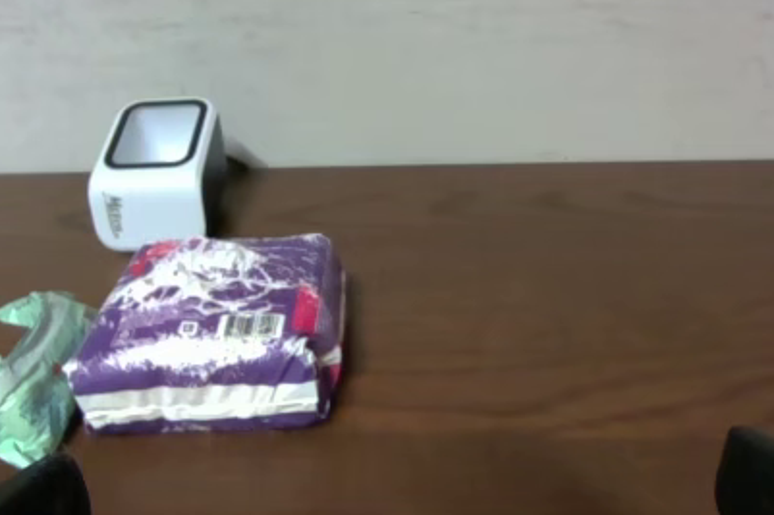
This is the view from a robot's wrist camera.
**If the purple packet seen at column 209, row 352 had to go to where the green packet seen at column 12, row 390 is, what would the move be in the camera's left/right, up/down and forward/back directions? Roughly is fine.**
Left 10 centimetres / down 2 centimetres / forward 0 centimetres

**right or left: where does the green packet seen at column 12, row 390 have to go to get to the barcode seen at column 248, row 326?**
Right

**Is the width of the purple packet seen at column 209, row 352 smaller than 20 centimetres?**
Yes

